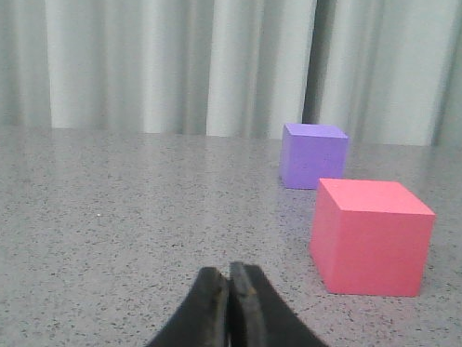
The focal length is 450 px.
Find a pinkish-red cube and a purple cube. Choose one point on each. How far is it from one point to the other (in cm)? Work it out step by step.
Pinkish-red cube: pixel (372, 227), depth ≈ 28.7 cm
Purple cube: pixel (314, 148), depth ≈ 48.0 cm
Gap across the image ≈ 6.8 cm
Depth gap = 48.0 − 28.7 = 19.3 cm
Straight-line distance = √(gap across the image² + depth gap²) = √(6.8² + 19.3²) = 20.5 cm
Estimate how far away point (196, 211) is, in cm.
41.9
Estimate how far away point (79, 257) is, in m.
0.33
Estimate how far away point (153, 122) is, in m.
0.70
